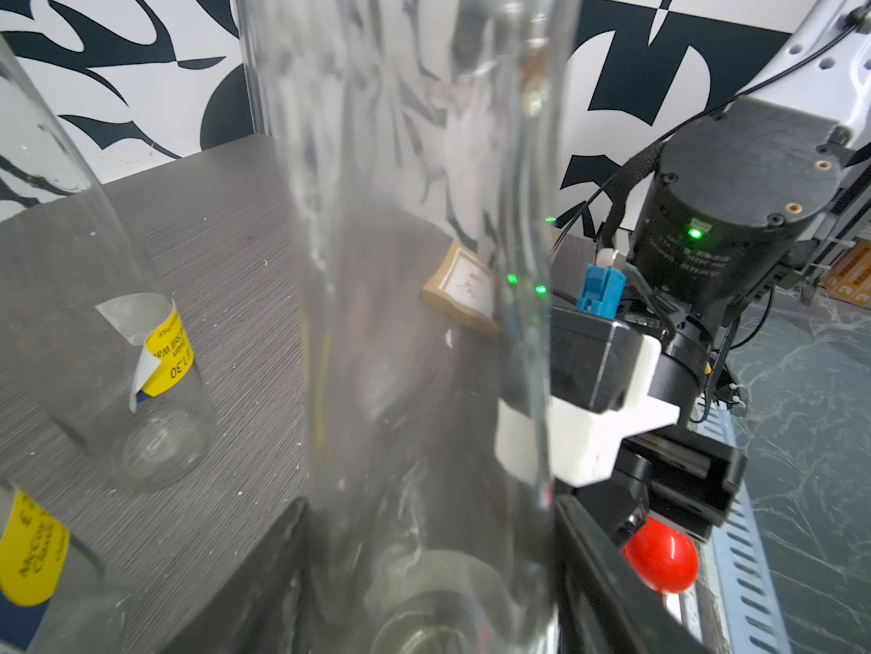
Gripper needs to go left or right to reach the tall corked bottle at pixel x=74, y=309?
left
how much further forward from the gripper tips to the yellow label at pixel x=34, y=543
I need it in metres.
0.026 metres
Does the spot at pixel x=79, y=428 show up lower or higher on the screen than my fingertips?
higher
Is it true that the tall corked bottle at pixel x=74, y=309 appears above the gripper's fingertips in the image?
yes
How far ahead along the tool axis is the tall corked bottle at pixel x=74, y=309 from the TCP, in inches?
3.5 inches
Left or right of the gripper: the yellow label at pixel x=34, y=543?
left
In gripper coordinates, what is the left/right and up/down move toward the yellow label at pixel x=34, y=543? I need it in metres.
0.152 metres to the left and 0.050 metres down
